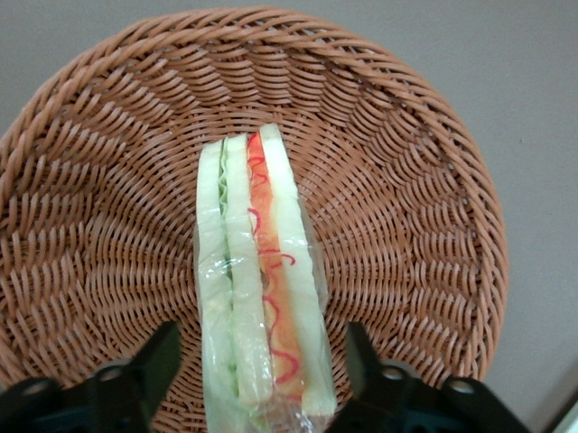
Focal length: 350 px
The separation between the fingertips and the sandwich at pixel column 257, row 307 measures 33 millimetres.
